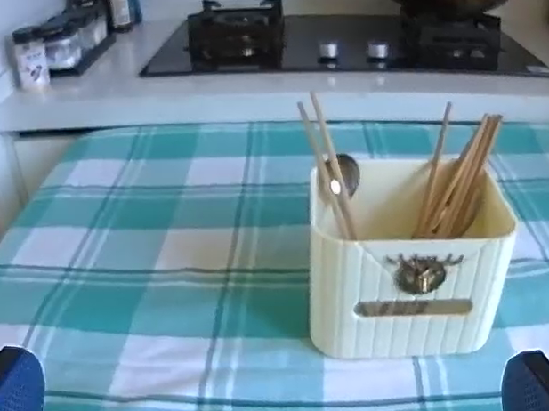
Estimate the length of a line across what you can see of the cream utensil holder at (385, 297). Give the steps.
Actual size ≈ 15.3 cm
Opposite edges: (310, 258), (510, 258)
Apparent size = 510 - 310 = 200 px
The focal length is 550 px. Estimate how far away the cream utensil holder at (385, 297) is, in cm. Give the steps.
Distance from the camera = focal length * actual size / apparent size = 550 * 15.3 / 200 = 42.1 cm
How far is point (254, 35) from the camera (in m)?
1.02
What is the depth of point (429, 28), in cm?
99.2
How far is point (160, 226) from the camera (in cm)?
63.0
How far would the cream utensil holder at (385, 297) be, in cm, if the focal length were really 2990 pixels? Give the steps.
Distance from the camera = focal length * actual size / apparent size = 2990 * 15.3 / 200 = 228.7 cm
